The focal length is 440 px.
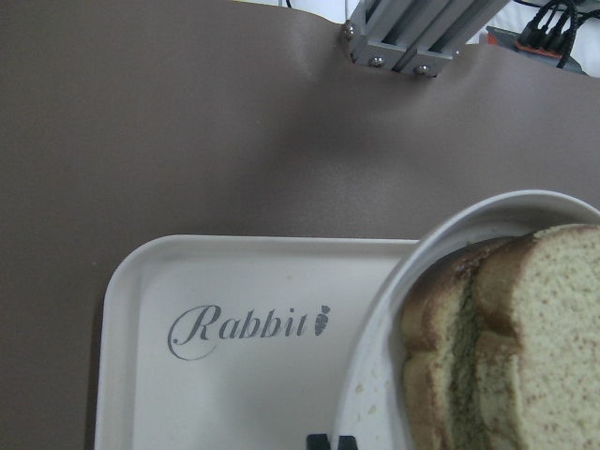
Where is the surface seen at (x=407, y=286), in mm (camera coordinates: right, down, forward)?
(43, 24, 176)

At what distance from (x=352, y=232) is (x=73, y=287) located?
0.154 m

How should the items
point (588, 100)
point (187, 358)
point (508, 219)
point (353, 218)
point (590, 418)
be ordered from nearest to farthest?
1. point (590, 418)
2. point (508, 219)
3. point (187, 358)
4. point (353, 218)
5. point (588, 100)

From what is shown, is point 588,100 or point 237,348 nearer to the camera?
point 237,348

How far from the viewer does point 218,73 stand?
263 millimetres

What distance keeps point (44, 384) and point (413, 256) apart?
0.590ft

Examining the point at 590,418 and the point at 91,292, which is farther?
the point at 91,292

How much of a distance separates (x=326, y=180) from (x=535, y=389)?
159mm

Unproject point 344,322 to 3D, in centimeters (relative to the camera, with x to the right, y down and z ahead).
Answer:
(2.5, 5.4, 24.9)

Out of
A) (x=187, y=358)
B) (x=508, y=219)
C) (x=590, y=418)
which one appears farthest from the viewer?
(x=187, y=358)

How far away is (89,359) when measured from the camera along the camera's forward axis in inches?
8.34

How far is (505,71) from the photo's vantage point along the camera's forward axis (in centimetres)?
32.6

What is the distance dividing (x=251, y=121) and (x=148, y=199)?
0.076 metres

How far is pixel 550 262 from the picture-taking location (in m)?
0.157

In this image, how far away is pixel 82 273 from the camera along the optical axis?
0.719 ft

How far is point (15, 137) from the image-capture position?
0.224 metres

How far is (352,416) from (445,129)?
21.2cm

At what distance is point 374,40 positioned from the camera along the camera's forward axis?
0.864ft

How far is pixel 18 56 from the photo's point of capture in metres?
0.233

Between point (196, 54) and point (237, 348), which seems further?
point (196, 54)

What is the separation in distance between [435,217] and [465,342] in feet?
0.430

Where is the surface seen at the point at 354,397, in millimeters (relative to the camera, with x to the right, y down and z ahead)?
(20, 63, 161)

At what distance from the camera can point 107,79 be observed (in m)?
0.243
